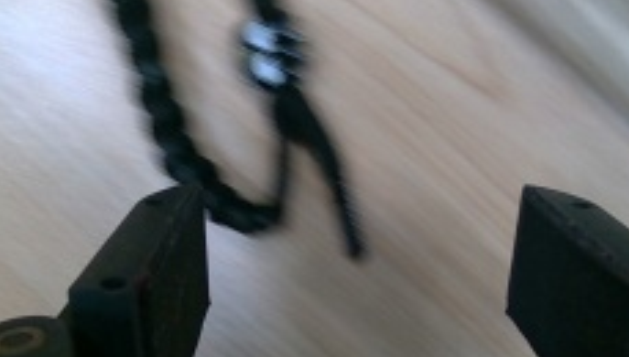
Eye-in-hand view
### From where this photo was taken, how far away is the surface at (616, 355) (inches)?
roughly 2.8 inches

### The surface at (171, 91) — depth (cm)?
roughly 12.3 centimetres

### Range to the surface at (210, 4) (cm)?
roughly 12.6 centimetres

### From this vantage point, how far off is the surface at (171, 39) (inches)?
roughly 5.0 inches

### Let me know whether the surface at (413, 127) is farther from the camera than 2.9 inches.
yes

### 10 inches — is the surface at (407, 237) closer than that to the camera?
yes

